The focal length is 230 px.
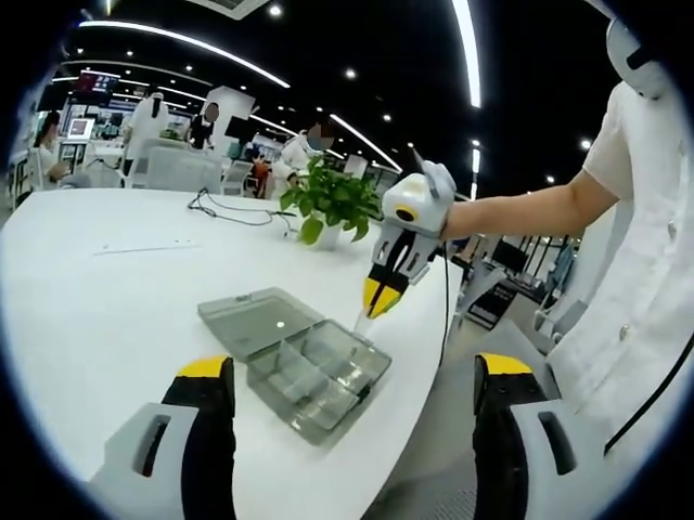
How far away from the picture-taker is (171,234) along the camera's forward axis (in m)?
0.449

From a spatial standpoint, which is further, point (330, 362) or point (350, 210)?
point (350, 210)

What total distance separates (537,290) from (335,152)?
5683 millimetres

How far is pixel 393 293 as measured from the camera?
274 millimetres

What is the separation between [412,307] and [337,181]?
466 mm

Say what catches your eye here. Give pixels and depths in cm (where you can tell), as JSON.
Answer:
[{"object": "box", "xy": [294, 359], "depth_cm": 23.8}, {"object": "divider", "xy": [361, 323]}]

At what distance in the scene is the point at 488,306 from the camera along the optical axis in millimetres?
2693

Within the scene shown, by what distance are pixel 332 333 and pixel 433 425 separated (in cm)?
20.9

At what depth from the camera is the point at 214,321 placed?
25.0 cm

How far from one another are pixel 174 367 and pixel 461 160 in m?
5.563

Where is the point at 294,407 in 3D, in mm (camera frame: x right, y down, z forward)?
(-53, 138, 173)

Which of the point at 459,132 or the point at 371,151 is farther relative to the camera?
the point at 371,151

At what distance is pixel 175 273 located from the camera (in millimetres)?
332

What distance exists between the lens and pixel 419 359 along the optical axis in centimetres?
39.0

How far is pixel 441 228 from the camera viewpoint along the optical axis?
28.2cm

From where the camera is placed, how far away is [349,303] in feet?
1.665

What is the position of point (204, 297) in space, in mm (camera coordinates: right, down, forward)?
(-247, 65, 320)
